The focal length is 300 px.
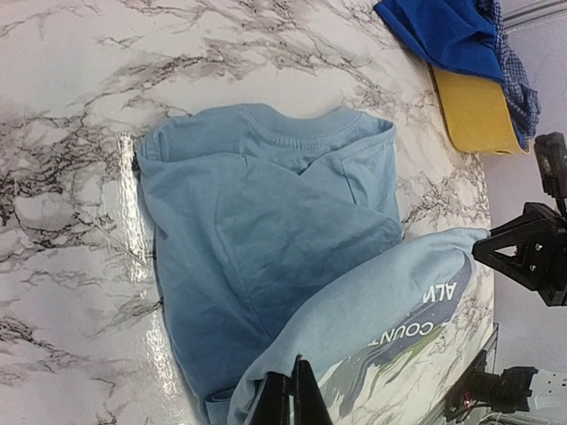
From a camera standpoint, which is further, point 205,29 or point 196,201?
point 205,29

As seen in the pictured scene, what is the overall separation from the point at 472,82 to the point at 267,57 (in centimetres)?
33.5

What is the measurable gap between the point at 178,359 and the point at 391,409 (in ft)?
0.940

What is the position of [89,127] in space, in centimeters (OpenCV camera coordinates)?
(-12.8, -5.8, 15.6)

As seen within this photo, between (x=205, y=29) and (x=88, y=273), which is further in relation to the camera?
(x=205, y=29)

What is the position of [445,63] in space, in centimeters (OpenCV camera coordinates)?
(22.7, -22.6, 35.5)

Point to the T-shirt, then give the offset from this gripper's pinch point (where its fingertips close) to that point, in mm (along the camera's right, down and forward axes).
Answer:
[266,230], offset (-18, -44, 125)

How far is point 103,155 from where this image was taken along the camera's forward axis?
16.1 cm

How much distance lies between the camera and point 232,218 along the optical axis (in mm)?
201

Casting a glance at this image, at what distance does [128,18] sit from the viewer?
16.8 centimetres

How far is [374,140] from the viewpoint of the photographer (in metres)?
0.294

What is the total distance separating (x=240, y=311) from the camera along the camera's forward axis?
0.647 ft

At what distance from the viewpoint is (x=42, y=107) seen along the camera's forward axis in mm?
136

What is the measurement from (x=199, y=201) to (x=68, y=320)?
115mm

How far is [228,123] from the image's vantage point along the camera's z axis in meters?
0.204

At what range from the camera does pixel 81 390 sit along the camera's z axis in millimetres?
138

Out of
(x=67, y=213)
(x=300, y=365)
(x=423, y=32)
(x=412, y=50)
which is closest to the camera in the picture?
(x=300, y=365)

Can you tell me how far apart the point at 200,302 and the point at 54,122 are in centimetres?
15.2
